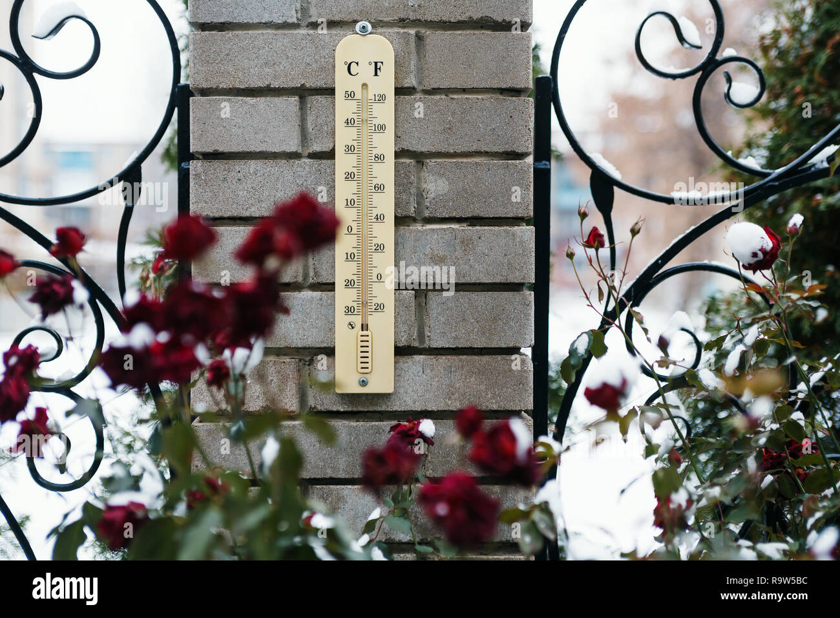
the thermometer long side (inches): 16
the thermometer est. width (inches): 2
the black metal post at (541, 267) ↔ the thermometer at (366, 214) distance (inches): 9
distance from camera to the thermometer (inches): 35
